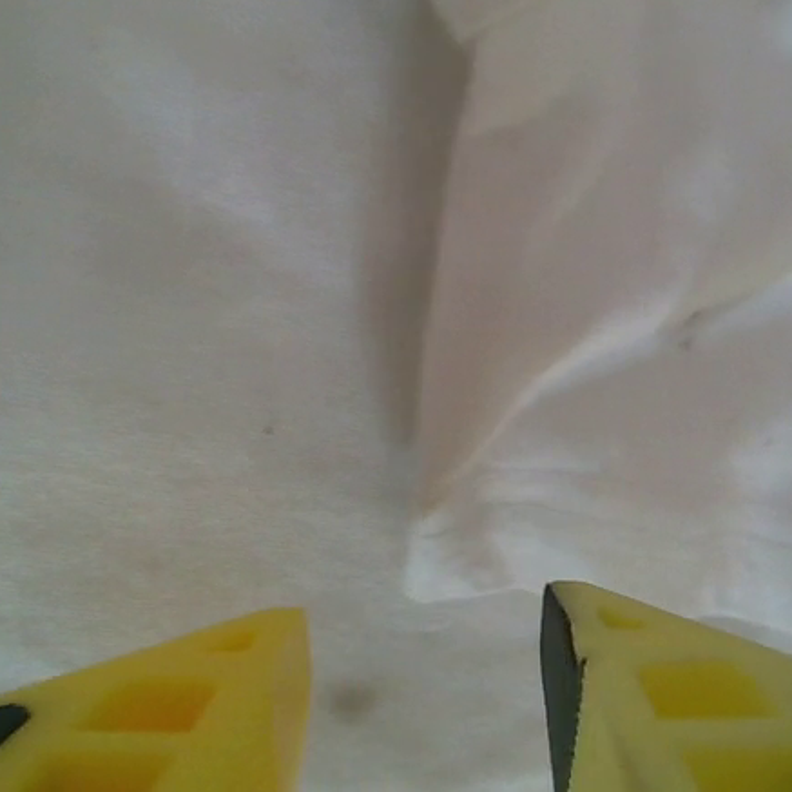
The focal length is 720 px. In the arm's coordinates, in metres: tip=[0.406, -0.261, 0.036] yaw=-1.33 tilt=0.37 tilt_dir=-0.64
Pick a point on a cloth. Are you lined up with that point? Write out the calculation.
Cloth: pixel (145, 149)
Where the gripper would land: (396, 570)
Gap right in the image ≈ -0.030 m
Gap up in the image ≈ 0.061 m
Image right, in the arm's axes = (cos(yaw), sin(yaw)) = (cos(-1.33), sin(-1.33)) = (0.238, -0.971)
Image up, in the arm's axes = (-sin(yaw), cos(yaw)) = (0.971, 0.238)
Move = gap right × image right + gap up × image up = -0.030 × (0.238, -0.971) + 0.061 × (0.971, 0.238) = (0.052, 0.044) m
New position = tip + move = (0.406, -0.261) + (0.052, 0.044) = (0.458, -0.217) m
Distance to move = √(0.052² + 0.044²) = 0.068 m
Lined up (within 0.02 m)? 0.068 ≥ 0.02, so no
